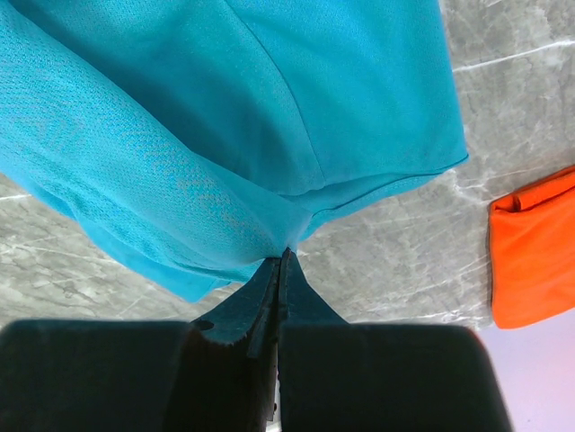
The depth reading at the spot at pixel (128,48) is 0.156 metres.
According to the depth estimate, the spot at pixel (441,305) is 0.387 metres from the camera.
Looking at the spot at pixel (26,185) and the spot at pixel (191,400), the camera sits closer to the spot at pixel (191,400).
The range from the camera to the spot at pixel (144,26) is 0.149 metres.
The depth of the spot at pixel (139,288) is 0.266 metres.
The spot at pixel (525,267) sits 0.321 metres from the camera.
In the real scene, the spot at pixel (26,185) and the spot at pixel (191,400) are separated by 0.196 metres, point to point.
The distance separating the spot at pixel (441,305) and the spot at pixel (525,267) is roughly 0.098 metres.
